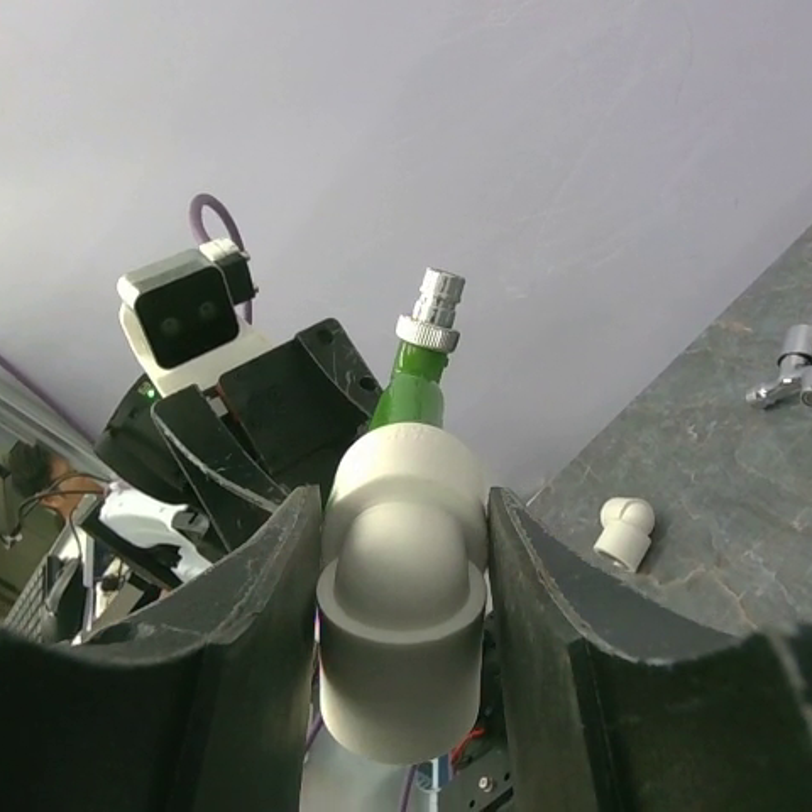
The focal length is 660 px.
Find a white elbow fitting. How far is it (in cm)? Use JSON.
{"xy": [400, 592], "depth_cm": 12.5}
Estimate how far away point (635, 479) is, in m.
0.624
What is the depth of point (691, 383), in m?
0.648
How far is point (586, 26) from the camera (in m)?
0.650
